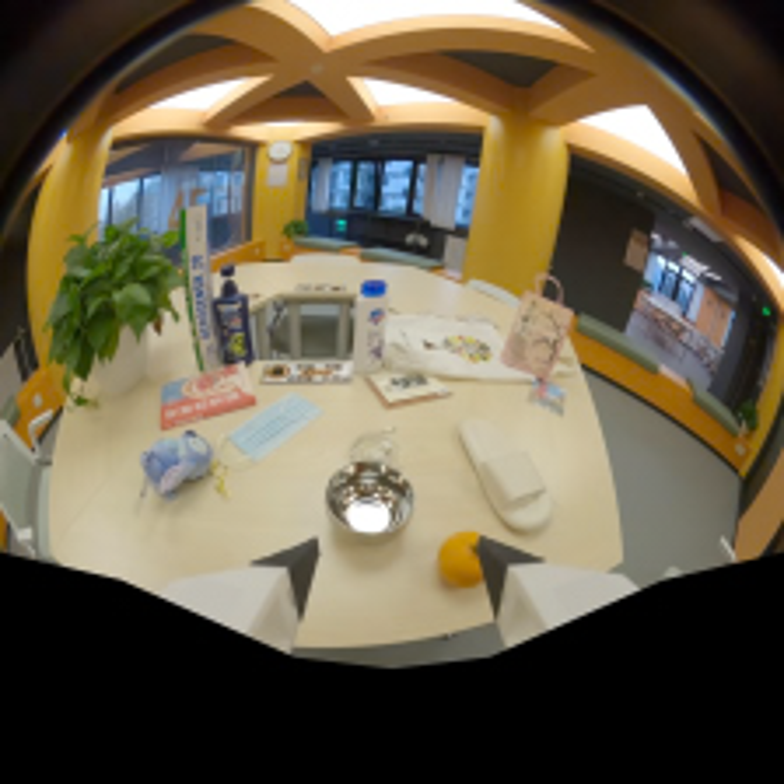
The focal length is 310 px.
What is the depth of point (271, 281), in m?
1.259
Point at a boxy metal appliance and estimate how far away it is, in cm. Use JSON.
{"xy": [309, 327], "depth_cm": 157.6}
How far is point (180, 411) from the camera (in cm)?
50.6
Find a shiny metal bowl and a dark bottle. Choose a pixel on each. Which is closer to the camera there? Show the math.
Shiny metal bowl: pixel (369, 498), depth ≈ 41.2 cm
Dark bottle: pixel (232, 320), depth ≈ 59.4 cm
Depths: 41.2 < 59.4
Answer: shiny metal bowl
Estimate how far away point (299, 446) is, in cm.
50.1
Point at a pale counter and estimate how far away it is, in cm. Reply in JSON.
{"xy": [579, 526], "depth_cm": 40.6}
